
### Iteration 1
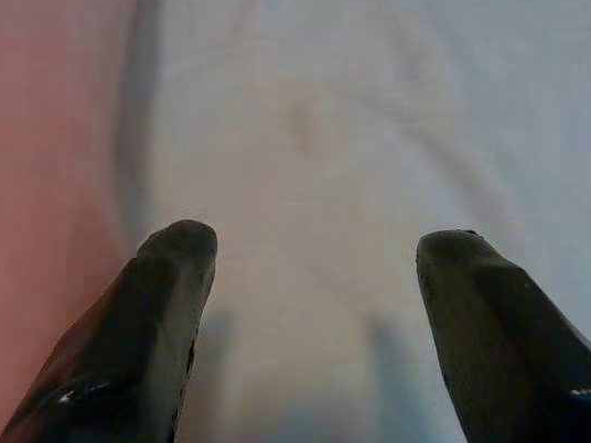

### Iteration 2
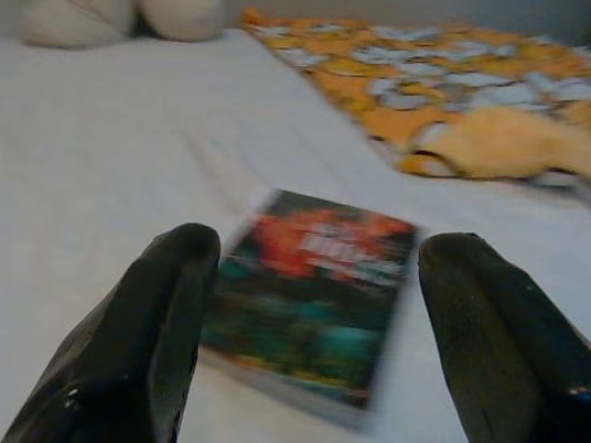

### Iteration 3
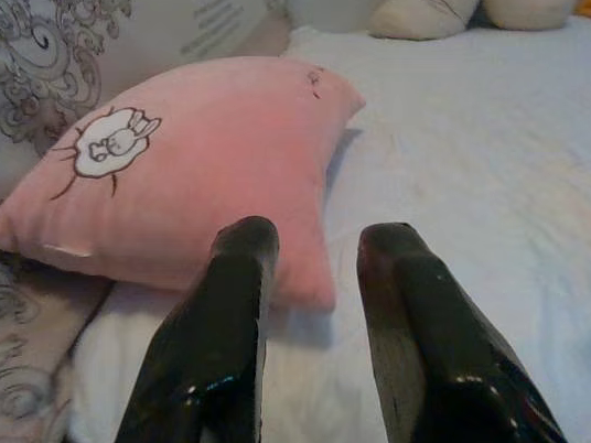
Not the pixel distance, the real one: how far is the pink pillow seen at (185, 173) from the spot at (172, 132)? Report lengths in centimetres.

5.0

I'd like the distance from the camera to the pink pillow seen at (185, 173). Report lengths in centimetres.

33.5

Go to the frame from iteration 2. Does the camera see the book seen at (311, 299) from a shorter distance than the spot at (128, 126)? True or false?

true

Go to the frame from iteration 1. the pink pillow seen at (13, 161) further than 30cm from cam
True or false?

false

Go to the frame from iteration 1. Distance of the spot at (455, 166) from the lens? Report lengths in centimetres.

20.4

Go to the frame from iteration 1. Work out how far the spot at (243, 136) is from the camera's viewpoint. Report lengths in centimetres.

21.6

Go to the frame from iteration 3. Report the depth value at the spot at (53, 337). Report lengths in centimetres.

32.6

